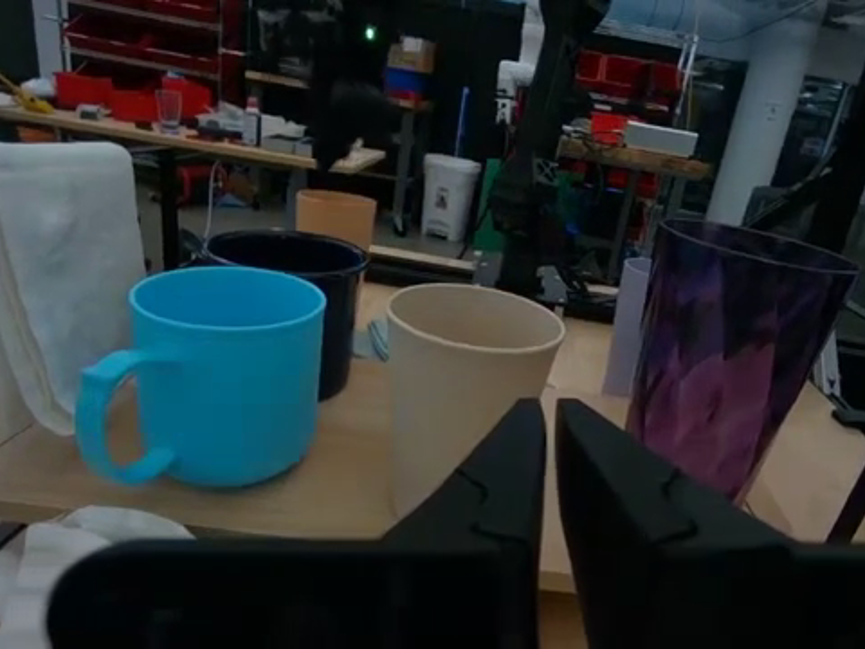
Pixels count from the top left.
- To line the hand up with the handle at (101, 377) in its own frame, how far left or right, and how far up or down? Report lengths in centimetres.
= 16.7 to the left and 3.9 down
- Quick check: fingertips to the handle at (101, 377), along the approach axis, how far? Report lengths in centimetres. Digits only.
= 10.7
